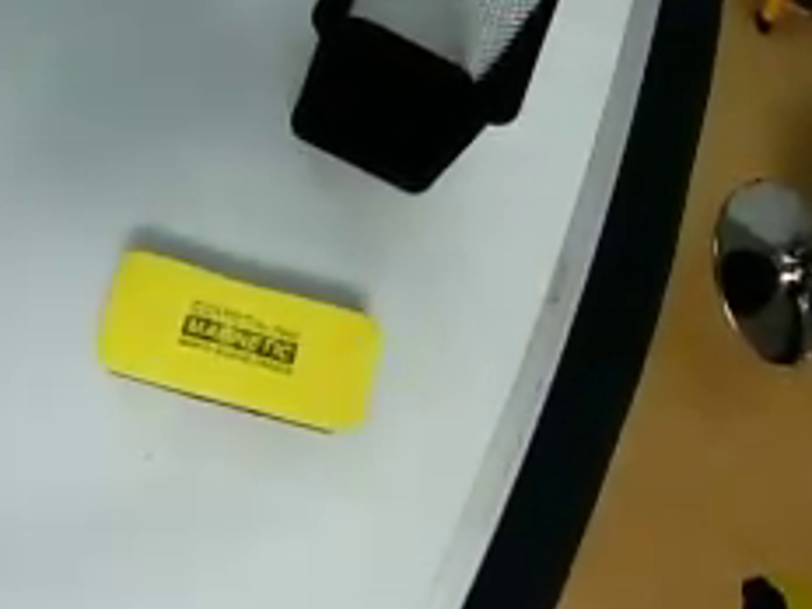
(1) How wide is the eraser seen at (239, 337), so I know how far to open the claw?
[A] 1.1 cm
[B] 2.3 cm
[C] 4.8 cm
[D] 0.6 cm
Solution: [C]
